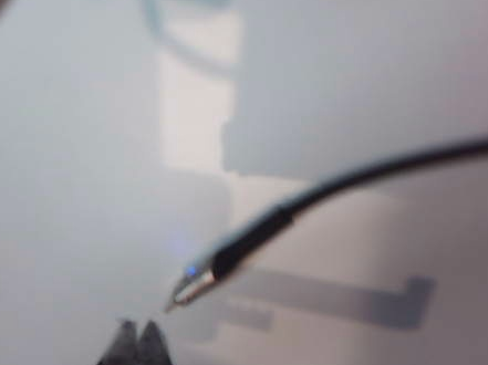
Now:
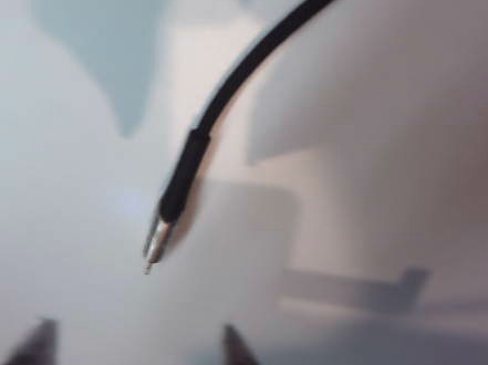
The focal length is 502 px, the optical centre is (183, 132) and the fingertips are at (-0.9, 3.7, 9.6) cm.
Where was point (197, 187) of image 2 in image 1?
[253, 253]
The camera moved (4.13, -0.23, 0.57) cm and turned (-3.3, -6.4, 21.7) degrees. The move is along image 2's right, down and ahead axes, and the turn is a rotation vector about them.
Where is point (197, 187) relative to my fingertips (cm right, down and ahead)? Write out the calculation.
Match in image 1: (253, 253)
Lens distortion: small
Corrected for the turn = (253, 253) rotated by (3.3, 6.4, -21.7) degrees = (344, 181)
Disparity in x = 344 - 197 = 147 px
Pixels from centre = 344 - 183 = 161 px
Depth = (focal length * move right - pixels from centre * move ahead) / disparity = (502 * 4.13 - 161 * 0.57) / 147 = (2073.26 - 91.77) / 147 = 1981.49 / 147 = 13.5 cm
Right of the camera = (x - centre x) * depth / focal length = (197 - 183) * 13.5 / 502 = 0.4 cm
Down from the camera = (y - centre y) * depth / focal length = (187 - 132) * 13.5 / 502 = 1.5 cm
Offset = (right, down, depth) - fingertips = (0.4, 1.5, 13.5) - (-0.9, 3.7, 9.6) = (1.3, -2.2, 3.9) cm
Between the fingers? no
